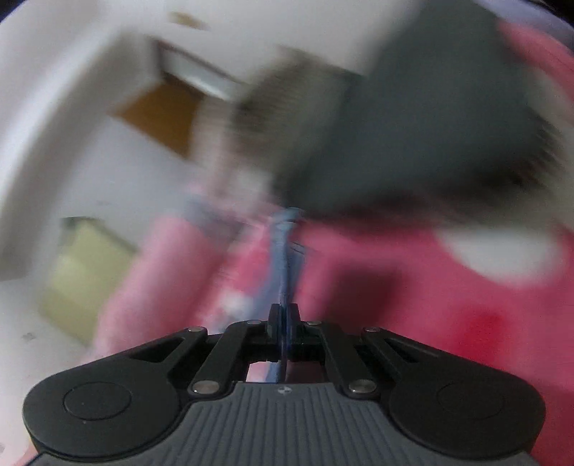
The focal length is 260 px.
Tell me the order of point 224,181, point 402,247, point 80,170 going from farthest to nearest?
point 80,170, point 224,181, point 402,247

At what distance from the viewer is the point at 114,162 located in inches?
85.21

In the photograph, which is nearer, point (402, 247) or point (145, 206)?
point (402, 247)

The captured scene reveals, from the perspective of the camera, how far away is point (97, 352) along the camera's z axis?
0.68m

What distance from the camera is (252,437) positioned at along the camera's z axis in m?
0.04

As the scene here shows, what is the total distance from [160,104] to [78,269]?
5.483 ft

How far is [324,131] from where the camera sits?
10.91 inches

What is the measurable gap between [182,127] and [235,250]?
1.86 meters

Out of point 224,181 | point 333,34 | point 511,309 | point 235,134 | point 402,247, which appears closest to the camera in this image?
point 511,309

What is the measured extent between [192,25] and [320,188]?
1853 mm

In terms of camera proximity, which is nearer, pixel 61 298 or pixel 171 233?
pixel 171 233

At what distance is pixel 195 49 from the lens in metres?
1.52

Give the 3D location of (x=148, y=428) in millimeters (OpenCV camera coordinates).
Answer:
(-27, 36, 39)

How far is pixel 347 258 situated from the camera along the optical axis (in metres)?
0.29

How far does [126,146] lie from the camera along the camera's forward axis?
218.2cm

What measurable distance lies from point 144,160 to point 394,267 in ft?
8.68

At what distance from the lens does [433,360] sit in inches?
2.43

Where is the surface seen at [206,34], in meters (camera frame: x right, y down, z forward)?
(-0.517, -1.403, 1.307)

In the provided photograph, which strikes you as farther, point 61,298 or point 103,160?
point 103,160

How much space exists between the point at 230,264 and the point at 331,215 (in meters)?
0.62

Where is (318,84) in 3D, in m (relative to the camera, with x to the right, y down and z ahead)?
(0.043, -0.207, 0.295)

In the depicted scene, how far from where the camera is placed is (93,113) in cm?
197.6

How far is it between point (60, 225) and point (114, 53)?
1.78 metres
